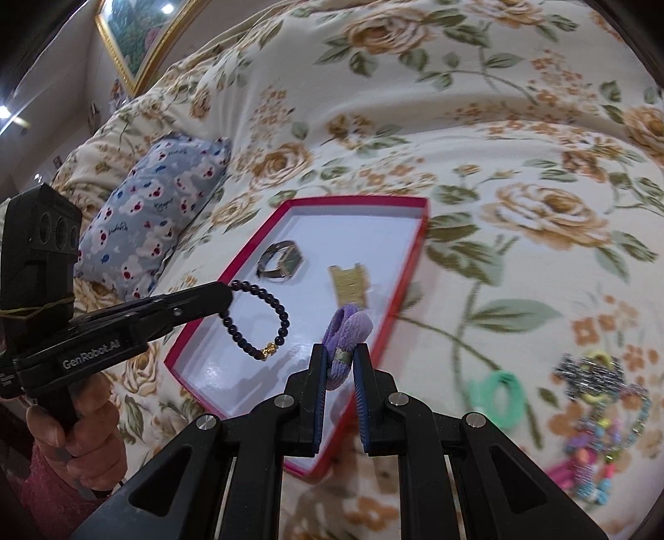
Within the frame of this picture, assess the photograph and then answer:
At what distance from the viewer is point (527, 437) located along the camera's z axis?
0.10m

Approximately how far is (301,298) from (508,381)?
0.21 m

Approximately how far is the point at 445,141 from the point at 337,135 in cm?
22.8

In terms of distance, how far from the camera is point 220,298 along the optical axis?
0.15 metres

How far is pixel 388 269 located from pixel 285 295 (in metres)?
0.11

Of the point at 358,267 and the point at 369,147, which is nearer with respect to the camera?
the point at 358,267

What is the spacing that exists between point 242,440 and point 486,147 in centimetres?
44.7

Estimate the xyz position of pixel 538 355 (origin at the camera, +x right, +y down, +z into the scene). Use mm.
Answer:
(146, 51, 137)

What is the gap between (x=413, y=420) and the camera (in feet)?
0.23

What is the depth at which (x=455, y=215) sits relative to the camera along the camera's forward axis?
263 mm

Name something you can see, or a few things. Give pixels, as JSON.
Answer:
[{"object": "dark bead bracelet", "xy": [266, 322]}, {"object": "purple hair tie", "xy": [347, 328]}]

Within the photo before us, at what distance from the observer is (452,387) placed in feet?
0.50

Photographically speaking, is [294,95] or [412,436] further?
[294,95]

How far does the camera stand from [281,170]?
54.6cm

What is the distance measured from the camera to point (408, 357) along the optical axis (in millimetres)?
184

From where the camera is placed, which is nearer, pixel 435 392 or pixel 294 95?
pixel 435 392

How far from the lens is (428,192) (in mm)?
306

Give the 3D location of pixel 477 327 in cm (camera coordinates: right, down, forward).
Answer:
(10.9, 3.4, 17.5)
